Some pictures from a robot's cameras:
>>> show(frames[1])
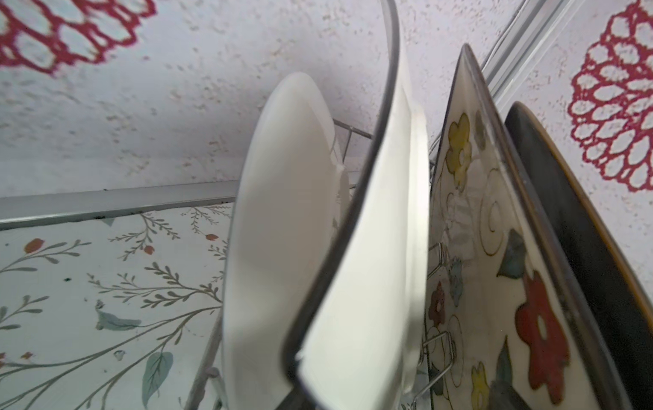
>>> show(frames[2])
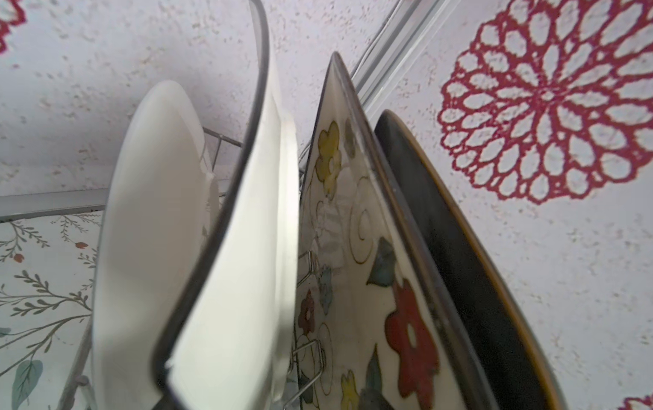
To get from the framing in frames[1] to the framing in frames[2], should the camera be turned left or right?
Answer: right
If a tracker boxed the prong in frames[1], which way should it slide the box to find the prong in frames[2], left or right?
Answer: left
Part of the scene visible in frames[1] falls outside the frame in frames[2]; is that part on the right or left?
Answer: left
